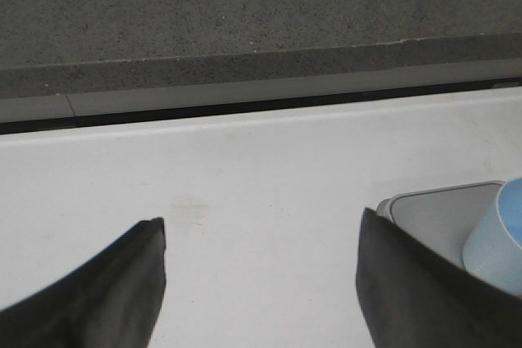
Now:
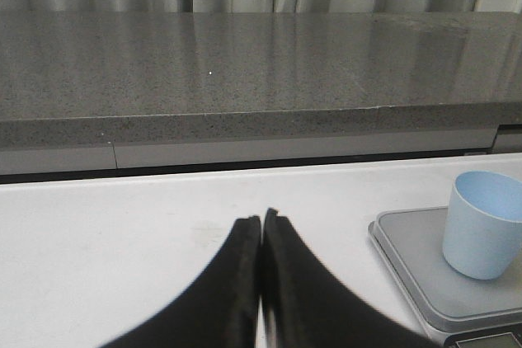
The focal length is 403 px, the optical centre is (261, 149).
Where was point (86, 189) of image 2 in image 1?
[40, 148]
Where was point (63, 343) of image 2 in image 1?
out of view
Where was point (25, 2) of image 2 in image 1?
out of view
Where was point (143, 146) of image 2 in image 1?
[103, 94]
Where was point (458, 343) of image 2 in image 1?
out of view
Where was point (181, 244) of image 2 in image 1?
hidden
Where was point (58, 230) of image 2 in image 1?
[11, 212]
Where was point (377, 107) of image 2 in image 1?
[401, 41]
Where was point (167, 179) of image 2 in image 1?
[139, 131]
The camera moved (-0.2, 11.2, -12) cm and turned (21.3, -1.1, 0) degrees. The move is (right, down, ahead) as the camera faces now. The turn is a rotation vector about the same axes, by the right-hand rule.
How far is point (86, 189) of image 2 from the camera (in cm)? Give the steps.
Match in image 1: (40, 148)
Lens distortion: small
Corrected for the turn = (40, 148) rotated by (-21.3, 1.1, 0) degrees = (35, 304)
Shift in y = 304 − 189 = 115 px
Pixels from centre = 304 − 149 = 155 px
Depth = (focal length × move down − pixels from centre × move ahead) / shift = (403 × 11.2 − 155 × (-12)) / 115 = (4513.6 − (-1860)) / 115 = 6373.6 / 115 = 55.4 cm
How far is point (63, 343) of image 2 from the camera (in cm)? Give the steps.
Match in image 1: out of view, so can't triangulate
Depth ≈ 35.9 cm
